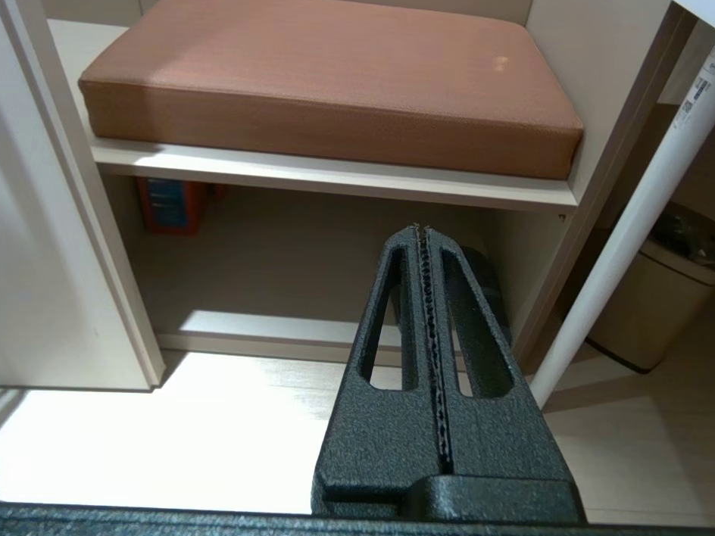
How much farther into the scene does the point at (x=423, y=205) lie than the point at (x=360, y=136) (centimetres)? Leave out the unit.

52.6

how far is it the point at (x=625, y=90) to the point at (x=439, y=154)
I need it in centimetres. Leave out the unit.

23.6

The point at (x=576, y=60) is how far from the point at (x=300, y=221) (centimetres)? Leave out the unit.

65.8

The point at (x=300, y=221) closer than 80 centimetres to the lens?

No

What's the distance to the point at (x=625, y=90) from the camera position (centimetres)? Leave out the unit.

55.9

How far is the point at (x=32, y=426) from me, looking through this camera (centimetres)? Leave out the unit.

81.8

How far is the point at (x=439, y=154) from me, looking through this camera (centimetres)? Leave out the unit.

67.8

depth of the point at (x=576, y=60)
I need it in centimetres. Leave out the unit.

69.9

